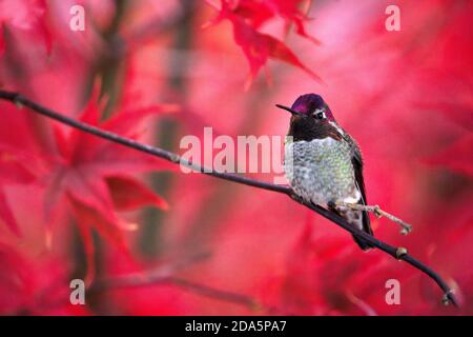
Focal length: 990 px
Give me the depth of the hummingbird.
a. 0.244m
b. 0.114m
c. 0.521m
c.
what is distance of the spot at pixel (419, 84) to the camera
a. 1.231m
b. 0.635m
b.
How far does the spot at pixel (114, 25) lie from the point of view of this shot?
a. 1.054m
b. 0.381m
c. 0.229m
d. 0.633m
d.
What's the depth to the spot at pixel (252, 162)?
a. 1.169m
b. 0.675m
b.
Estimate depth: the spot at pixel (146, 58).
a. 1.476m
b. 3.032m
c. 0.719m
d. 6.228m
c.
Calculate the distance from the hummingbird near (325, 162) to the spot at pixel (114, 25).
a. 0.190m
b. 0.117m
a.
